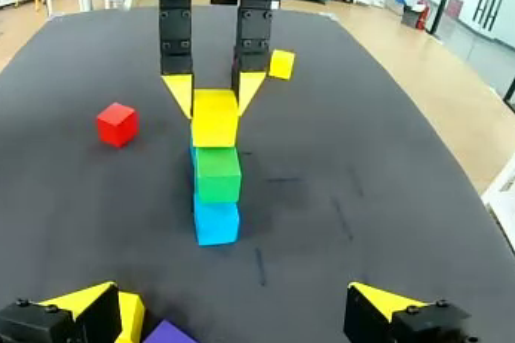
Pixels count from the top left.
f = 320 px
Question: Could you check which is nearer to the camera, the red cube at (117,122) or the blue cube at (215,219)?
(A) the blue cube
(B) the red cube
Answer: A

Question: Confirm or deny: the yellow cube at (215,106) is wider than 0.68 inches.
(A) Yes
(B) No
Answer: A

Question: Determine whether the green cube at (215,165) is narrower than 3 inches.
(A) No
(B) Yes
Answer: B

